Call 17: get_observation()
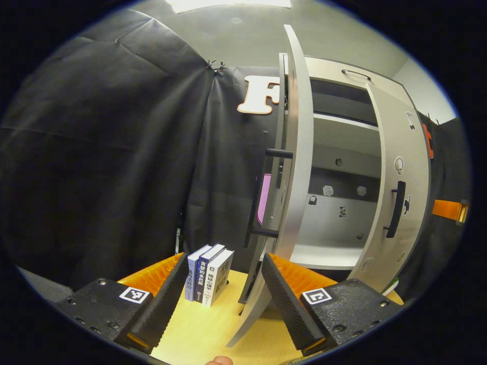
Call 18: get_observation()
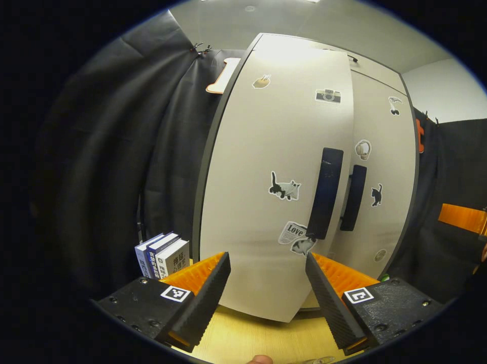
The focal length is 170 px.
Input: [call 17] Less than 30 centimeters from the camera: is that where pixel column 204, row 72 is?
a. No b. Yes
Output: a.
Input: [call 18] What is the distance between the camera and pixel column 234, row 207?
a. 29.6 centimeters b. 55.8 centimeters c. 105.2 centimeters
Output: a.
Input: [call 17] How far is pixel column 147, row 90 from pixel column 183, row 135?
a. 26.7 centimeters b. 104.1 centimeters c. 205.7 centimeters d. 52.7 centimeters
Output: a.
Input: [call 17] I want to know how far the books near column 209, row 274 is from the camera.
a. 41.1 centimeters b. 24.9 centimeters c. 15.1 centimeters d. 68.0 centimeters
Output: a.
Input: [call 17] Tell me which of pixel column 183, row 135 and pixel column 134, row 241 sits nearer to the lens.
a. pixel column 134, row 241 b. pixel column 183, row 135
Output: a.
